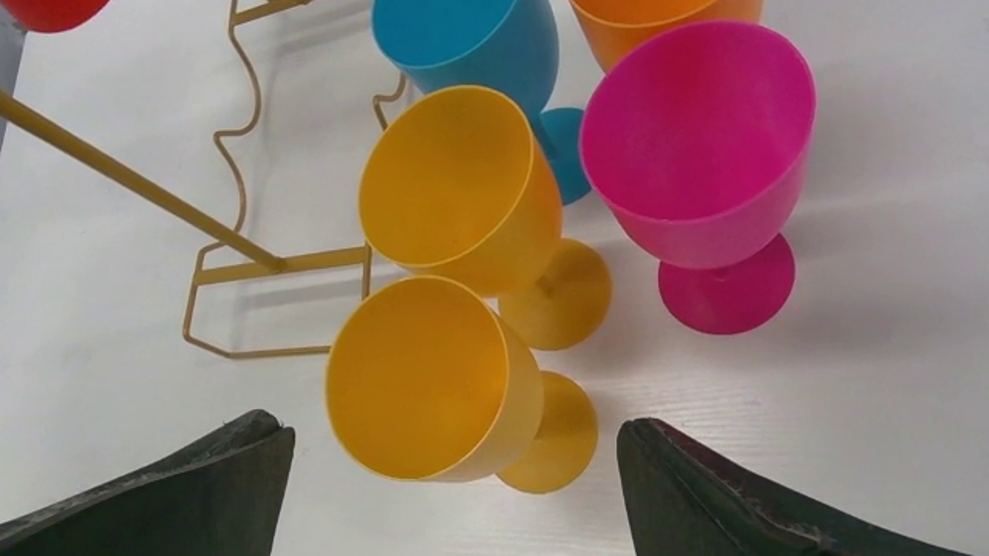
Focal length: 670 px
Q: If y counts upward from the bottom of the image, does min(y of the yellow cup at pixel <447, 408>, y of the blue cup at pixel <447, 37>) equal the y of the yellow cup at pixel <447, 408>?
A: Yes.
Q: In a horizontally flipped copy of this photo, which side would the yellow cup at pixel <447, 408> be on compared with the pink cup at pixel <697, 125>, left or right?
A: Right.
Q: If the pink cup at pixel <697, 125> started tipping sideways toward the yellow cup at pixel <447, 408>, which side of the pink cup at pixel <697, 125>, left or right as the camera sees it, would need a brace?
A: Left.
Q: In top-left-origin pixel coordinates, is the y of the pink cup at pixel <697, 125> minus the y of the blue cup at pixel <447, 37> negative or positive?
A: Positive.
